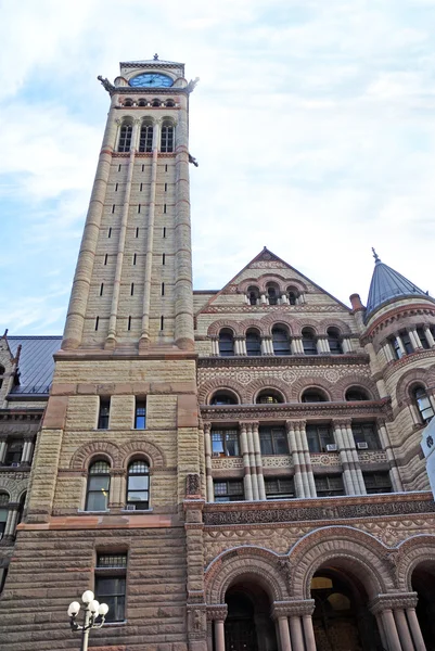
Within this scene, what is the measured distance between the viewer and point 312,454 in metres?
24.2

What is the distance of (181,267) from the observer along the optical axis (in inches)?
1155

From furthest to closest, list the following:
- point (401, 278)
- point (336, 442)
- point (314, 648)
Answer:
1. point (401, 278)
2. point (336, 442)
3. point (314, 648)

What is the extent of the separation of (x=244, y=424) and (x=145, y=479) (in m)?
5.67

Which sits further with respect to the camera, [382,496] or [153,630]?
[382,496]

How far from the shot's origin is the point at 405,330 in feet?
87.9

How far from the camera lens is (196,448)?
21219 mm

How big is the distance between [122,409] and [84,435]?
1.86 m

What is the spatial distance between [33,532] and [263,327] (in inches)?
606

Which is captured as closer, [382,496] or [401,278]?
[382,496]

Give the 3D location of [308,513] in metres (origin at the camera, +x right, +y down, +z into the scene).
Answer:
(3.23, 6.66, 19.38)

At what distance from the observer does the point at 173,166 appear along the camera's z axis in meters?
36.6

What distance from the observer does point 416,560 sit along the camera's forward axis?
18.5 metres

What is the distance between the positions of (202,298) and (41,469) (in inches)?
568

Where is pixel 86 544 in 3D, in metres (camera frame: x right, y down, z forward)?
(-4.44, 7.39, 18.50)

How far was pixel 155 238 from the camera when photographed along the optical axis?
31578 mm

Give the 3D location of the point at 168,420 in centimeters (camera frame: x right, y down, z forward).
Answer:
(-199, 386, 2228)

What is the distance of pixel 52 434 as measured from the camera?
21344 millimetres

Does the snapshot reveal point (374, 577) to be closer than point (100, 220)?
Yes

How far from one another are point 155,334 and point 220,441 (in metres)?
5.94

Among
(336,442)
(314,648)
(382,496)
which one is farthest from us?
(336,442)

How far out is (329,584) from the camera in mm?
21328

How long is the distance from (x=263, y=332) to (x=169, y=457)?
10092mm
